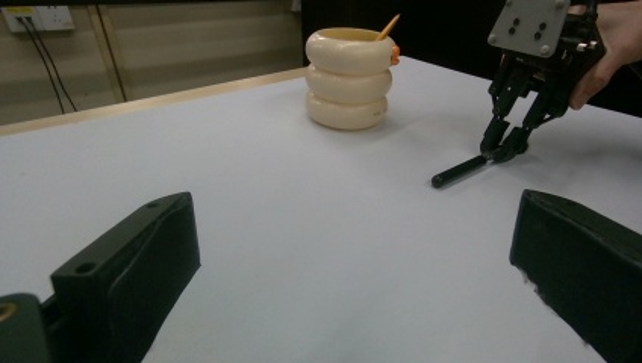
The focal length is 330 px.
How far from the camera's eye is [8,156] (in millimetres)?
308

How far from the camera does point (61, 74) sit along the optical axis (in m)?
1.175

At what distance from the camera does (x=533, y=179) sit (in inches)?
12.57

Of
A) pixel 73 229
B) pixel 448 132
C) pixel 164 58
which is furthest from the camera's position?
pixel 164 58

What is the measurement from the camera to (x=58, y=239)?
22.6 cm

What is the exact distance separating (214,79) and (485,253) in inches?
63.42

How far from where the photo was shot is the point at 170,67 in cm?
144.4

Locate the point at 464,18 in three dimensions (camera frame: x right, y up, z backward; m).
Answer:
(0.432, 0.494, -0.987)

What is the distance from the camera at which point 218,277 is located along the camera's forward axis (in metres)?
0.206

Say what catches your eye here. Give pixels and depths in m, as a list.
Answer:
- handle (458, 173): 0.304 m

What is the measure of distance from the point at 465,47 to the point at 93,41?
1310 millimetres

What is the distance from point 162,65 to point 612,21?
1.518 metres

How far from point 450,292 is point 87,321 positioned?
0.648ft

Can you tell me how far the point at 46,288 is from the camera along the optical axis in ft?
0.633

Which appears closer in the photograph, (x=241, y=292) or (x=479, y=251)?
(x=241, y=292)

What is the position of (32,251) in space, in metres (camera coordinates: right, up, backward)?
(-0.191, -0.046, -0.216)

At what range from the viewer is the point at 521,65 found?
0.312 metres

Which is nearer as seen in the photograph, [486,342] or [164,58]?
[486,342]
